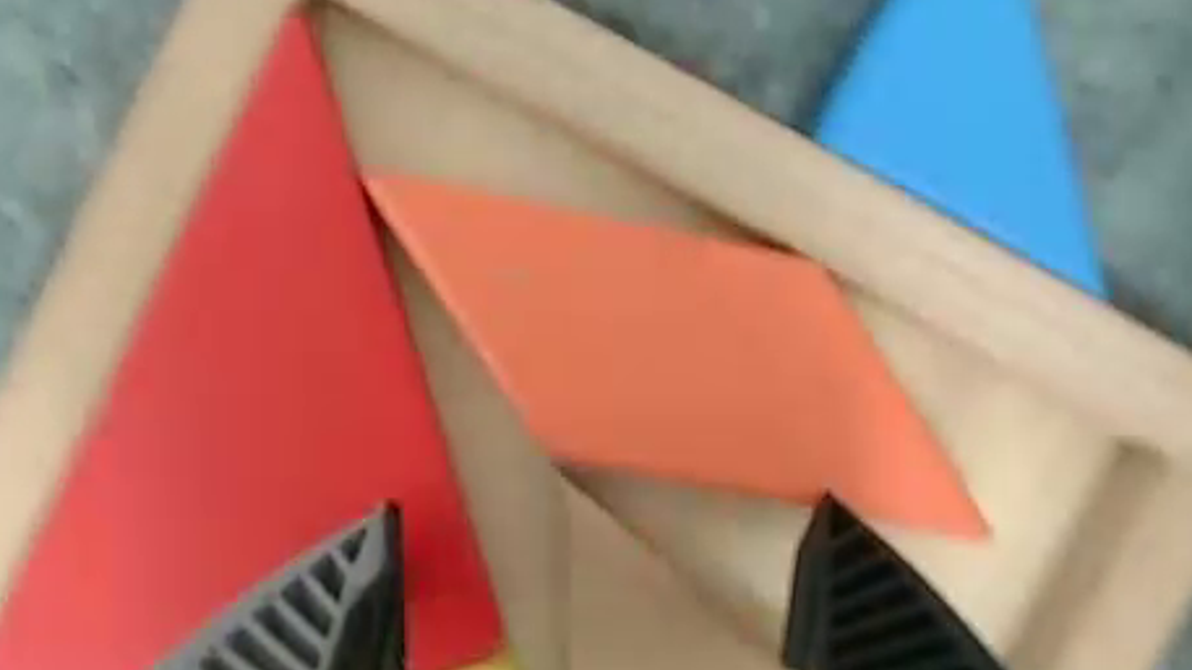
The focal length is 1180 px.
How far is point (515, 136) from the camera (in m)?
0.113
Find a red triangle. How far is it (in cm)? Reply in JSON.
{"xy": [220, 475], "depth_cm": 11.6}
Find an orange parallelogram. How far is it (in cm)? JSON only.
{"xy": [661, 355], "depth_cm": 11.1}
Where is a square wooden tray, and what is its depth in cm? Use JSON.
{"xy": [556, 29], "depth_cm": 10.7}
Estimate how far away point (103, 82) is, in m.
0.111
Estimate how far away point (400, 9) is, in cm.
10.8
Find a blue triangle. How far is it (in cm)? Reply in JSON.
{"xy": [961, 43], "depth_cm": 10.7}
